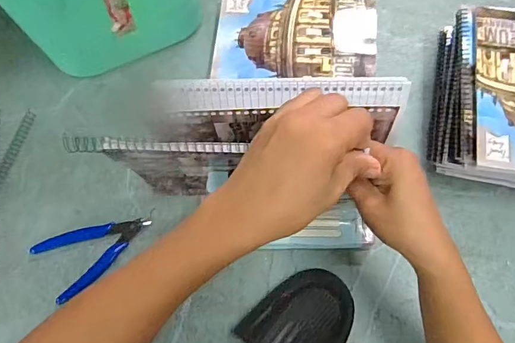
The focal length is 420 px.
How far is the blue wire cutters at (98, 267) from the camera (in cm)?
45.8
